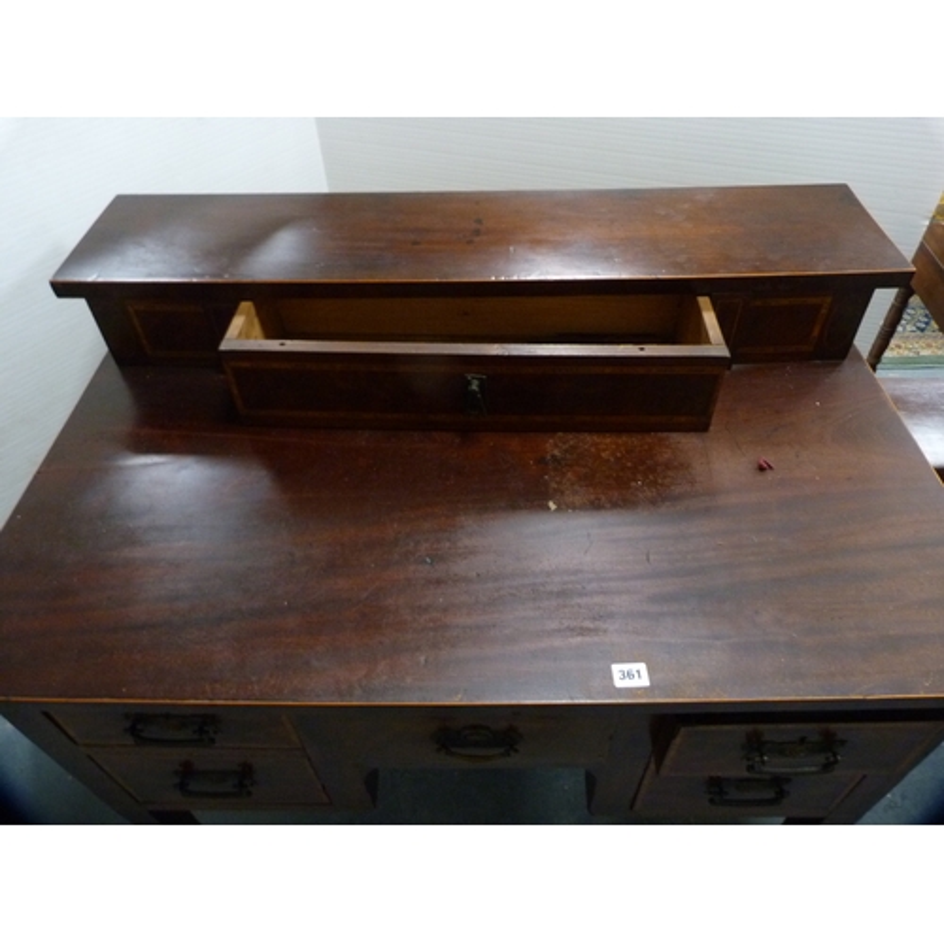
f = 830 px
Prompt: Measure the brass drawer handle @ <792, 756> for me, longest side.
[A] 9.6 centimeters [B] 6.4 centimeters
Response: A

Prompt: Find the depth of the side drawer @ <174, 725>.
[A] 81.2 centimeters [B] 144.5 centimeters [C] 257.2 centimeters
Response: A

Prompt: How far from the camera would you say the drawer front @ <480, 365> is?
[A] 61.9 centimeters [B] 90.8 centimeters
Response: B

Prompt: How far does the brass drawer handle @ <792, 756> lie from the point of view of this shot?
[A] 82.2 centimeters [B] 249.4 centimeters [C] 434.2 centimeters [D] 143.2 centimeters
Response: A

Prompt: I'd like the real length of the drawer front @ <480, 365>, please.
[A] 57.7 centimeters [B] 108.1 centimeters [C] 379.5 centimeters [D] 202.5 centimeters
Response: A

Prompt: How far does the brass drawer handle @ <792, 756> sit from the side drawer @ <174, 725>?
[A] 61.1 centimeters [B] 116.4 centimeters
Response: A

